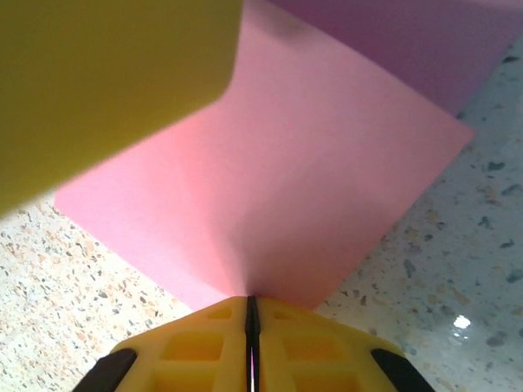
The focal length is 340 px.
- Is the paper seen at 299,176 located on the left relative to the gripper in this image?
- No
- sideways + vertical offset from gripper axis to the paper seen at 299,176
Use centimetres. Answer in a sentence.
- The alignment correction needed for the paper seen at 299,176 in the gripper's frame is 1.1 centimetres to the right and 3.9 centimetres up.
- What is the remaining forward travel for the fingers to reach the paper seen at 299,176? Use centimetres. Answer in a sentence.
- In the pointing direction, the distance still to close between the jaws and the paper seen at 299,176 is 0.6 centimetres.
